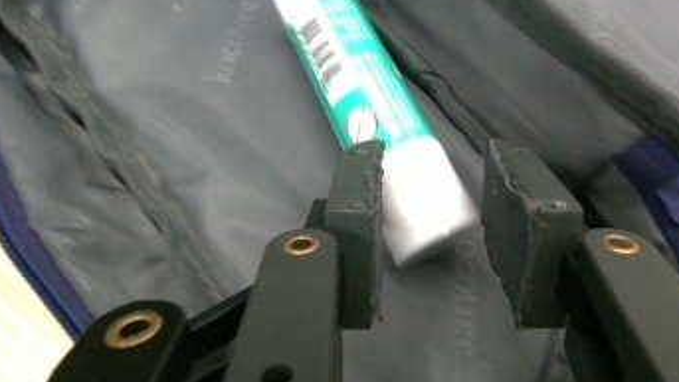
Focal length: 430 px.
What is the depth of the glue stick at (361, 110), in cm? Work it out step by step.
Actual size ≈ 2.1 cm
Edge pixels: (332, 125), (407, 87)
Apparent size = sqrt((407 - 332)^2 + (125 - 87)^2) = 84 px
Depth = focal length * actual size / apparent size = 430 * 2.1 / 84 = 10.8 cm
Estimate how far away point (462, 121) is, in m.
0.136
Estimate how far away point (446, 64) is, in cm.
13.7
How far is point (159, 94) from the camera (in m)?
0.135
